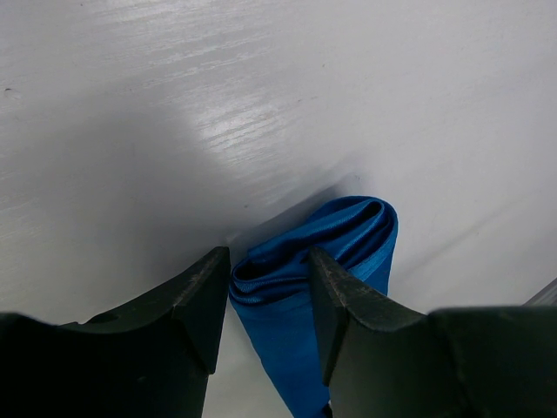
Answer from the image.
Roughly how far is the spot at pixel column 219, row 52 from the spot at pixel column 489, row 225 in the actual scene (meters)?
0.276
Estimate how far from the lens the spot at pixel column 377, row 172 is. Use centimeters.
17.8
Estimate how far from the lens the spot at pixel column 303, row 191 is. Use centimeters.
15.6
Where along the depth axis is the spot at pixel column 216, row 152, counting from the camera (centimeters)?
12.5
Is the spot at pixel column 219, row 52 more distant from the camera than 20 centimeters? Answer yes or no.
No.
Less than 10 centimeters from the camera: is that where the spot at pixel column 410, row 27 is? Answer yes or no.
No.
